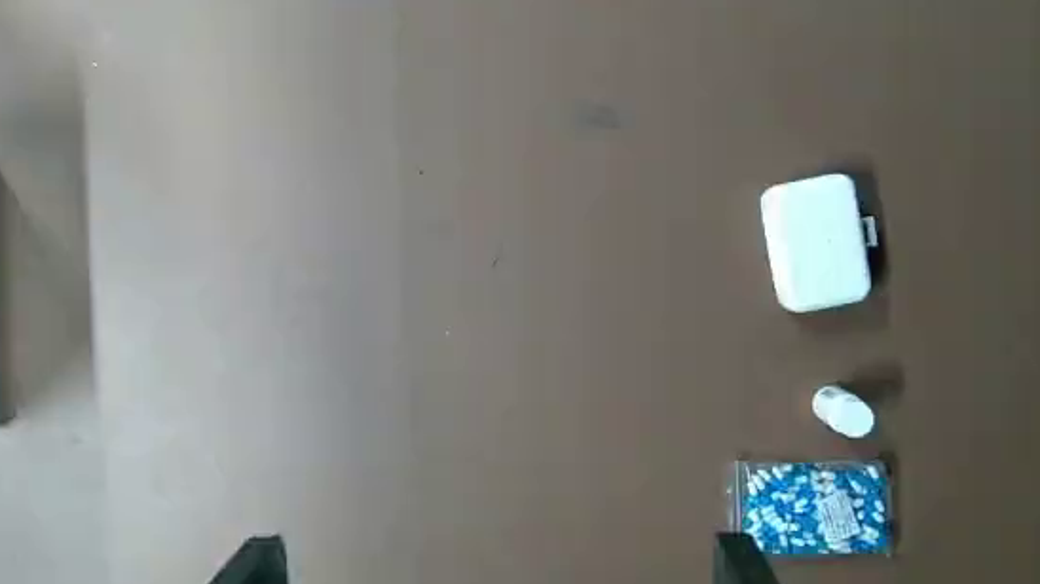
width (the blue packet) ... 0.08m.
